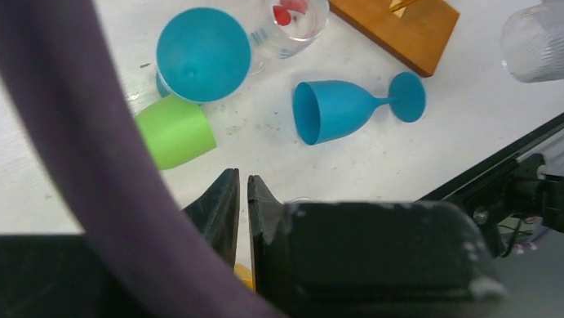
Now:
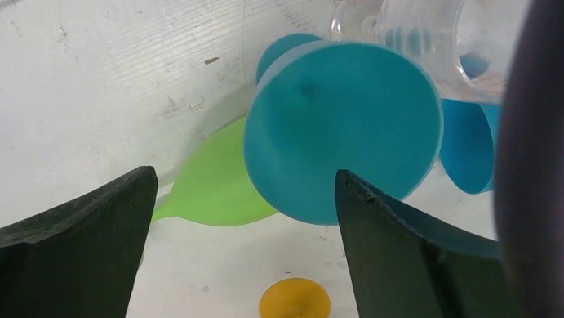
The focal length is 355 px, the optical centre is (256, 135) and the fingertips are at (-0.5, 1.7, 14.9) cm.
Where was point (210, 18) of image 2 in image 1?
[145, 38]
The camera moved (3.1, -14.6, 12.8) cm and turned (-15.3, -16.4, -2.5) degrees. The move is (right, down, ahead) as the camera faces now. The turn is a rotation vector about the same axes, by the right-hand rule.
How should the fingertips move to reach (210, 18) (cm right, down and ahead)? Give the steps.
In image 1: (145, 38)
Lens distortion: small
With the camera's turn undone = (145, 38) rotated by (15.3, 16.4, 2.5) degrees = (251, -71)
Disparity in y = -71 - 18 = -89 px
Pixels from centre = -71 - 135 = -206 px
Depth = (focal length * move down - pixels from centre * move ahead) / disparity = (355 * (-14.6) - (-206) * 12.8) / (-89) = (-5183 - (-2636.8)) / (-89) = -2546.2 / (-89) = 28.6 cm
Right of the camera = (x - centre x) * depth / focal length = (210 - 256) * 28.6 / 355 = -3.7 cm
Down from the camera = (y - centre y) * depth / focal length = (18 - 135) * 28.6 / 355 = -9.4 cm
Offset = (right, down, depth) - fingertips = (-3.7, -9.4, 28.6) - (-0.5, 1.7, 14.9) = (-3.2, -11.1, 13.7) cm
Between the fingers? no
